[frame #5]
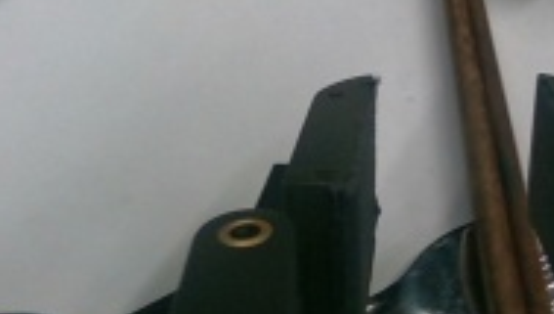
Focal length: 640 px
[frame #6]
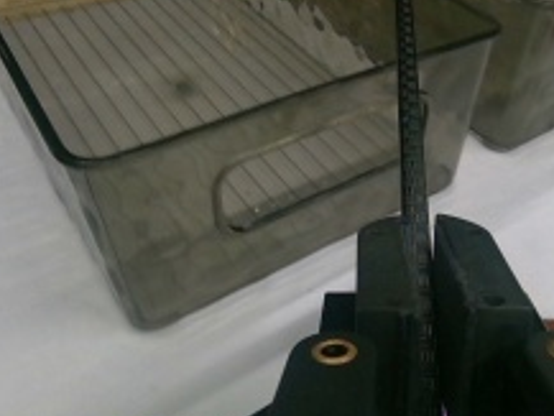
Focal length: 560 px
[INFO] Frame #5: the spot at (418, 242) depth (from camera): 0.14 metres
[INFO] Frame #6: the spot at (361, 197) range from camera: 0.21 metres
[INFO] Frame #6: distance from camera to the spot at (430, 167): 0.22 metres
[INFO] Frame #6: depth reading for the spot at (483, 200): 0.24 metres
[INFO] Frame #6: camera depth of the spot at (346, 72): 0.30 metres
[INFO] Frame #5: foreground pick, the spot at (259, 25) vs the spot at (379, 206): the spot at (379, 206)
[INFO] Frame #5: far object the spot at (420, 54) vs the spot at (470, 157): the spot at (420, 54)
